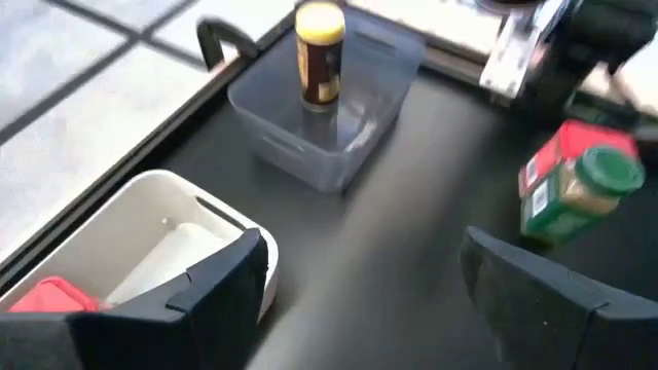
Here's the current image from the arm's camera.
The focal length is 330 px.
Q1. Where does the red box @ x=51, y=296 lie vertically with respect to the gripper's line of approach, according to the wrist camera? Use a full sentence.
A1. From the hand camera's perspective, the red box @ x=51, y=296 is offset from the gripper centerline by 7.8cm down.

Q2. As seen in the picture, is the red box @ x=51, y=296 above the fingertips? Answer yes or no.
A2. No.

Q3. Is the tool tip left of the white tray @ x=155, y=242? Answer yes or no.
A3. No.

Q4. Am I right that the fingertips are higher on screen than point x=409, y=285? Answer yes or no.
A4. Yes.

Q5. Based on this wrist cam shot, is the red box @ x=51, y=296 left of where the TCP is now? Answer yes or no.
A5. Yes.

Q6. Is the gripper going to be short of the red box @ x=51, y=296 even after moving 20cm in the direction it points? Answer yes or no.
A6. No.

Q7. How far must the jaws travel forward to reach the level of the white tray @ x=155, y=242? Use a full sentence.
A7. The axial distance from the jaws to the white tray @ x=155, y=242 is 17.8cm.

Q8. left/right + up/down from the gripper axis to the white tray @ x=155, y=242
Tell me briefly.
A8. Go 17.7cm left and 9.9cm down.

